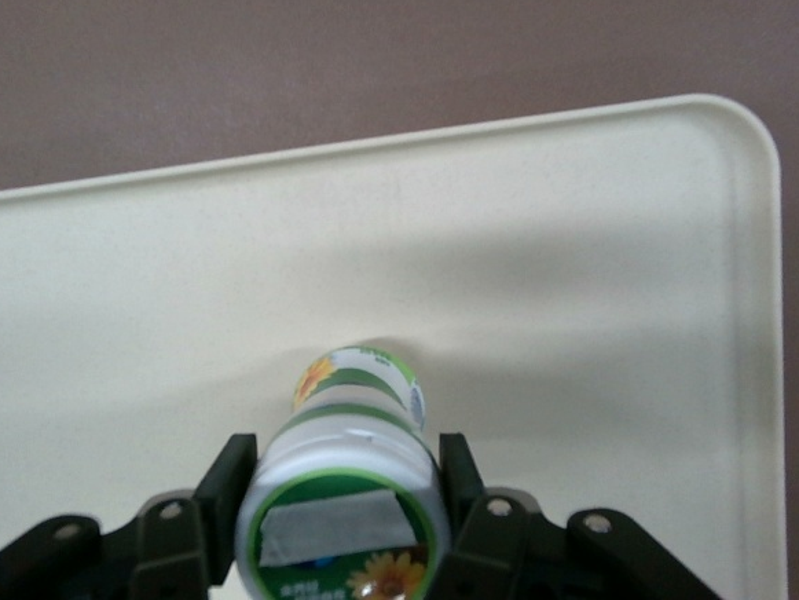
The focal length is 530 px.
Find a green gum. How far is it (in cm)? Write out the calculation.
Position in the image: (345, 490)
Edge pixels: (255, 473), (438, 473)
Size in pixels = 438 - 255 = 183 px
Physical size ~ 4.4 cm
Distance = focal length * physical size / size in pixels = 530 * 4.4 / 183 = 12.7 cm
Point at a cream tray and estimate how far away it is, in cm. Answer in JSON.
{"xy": [583, 284], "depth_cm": 22.5}
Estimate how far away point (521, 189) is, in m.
0.220
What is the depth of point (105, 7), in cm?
21.5
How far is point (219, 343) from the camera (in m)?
0.234
